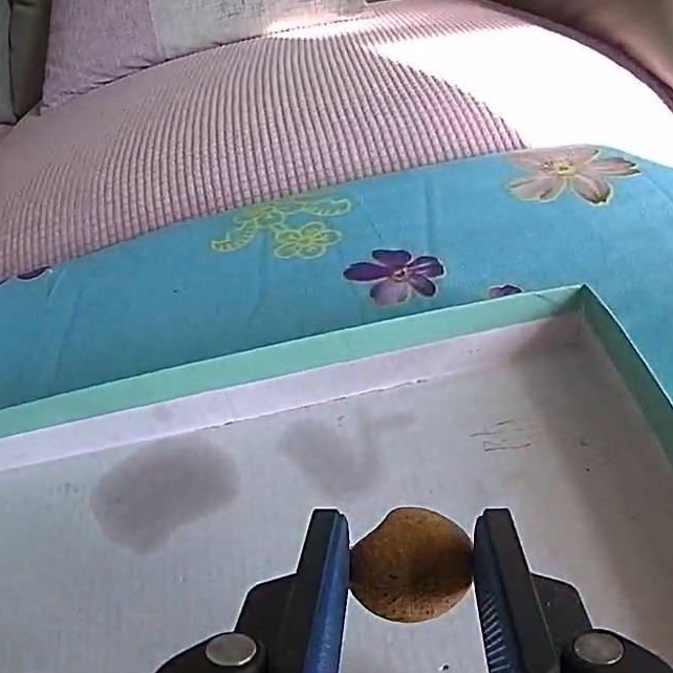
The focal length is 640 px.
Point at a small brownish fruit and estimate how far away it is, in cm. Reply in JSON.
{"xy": [413, 563], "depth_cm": 12.6}
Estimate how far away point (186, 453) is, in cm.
24.2
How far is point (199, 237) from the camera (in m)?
0.36
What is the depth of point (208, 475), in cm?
23.4
